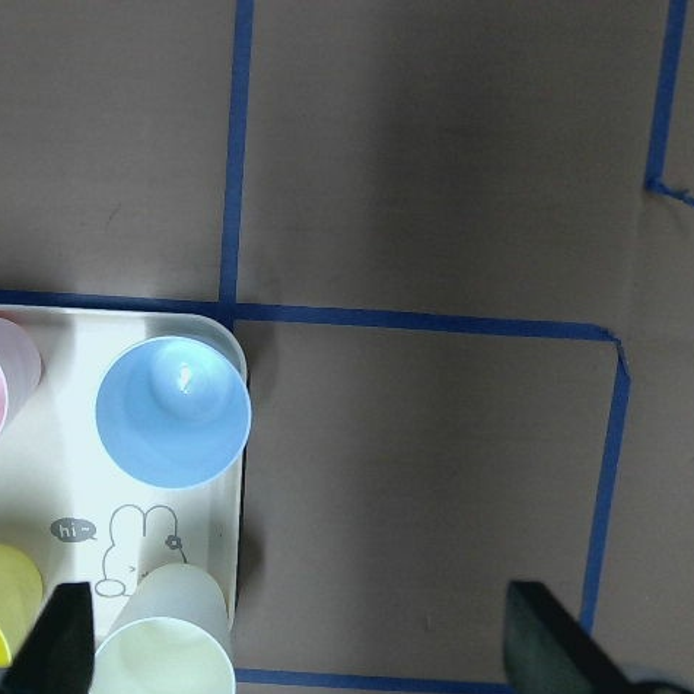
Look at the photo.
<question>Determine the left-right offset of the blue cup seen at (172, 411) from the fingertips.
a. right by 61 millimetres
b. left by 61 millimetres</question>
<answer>b</answer>
